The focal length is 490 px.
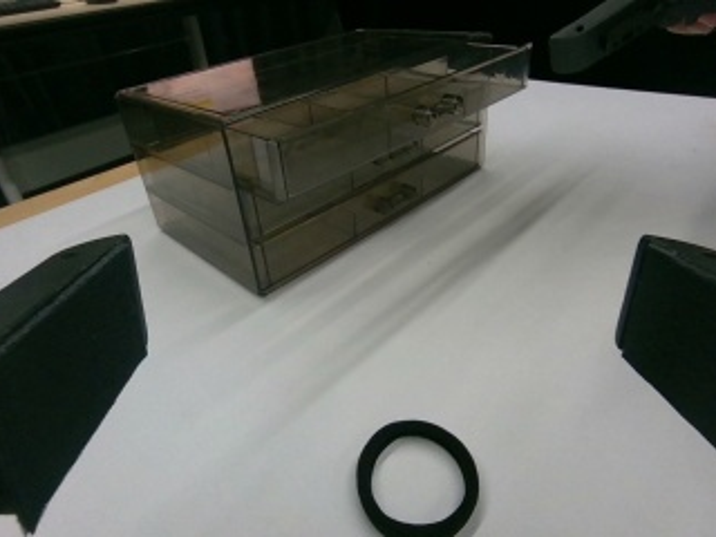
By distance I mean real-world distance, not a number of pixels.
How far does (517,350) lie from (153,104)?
0.792ft

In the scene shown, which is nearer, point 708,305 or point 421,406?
point 708,305

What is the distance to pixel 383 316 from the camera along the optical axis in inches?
10.53

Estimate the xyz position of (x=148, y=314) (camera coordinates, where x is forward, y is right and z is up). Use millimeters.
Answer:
(282, -123, -27)

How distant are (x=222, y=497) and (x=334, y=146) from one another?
0.624 ft

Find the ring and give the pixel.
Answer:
[417,475]

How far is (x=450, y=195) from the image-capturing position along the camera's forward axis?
38.4cm

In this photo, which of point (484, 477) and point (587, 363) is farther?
point (587, 363)

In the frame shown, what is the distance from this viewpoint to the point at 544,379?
22.3 centimetres

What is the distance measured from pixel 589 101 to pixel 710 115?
116 millimetres

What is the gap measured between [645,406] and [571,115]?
1.304 feet

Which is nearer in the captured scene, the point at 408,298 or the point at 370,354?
the point at 370,354

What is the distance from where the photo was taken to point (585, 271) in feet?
0.95

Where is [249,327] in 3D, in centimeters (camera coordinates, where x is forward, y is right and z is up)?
(26.7, -6.0, -3.3)

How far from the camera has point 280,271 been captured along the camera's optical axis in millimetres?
291

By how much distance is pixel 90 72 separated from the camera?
5.129 feet

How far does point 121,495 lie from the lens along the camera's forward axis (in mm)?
187

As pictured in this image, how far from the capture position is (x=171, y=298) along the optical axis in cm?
29.4
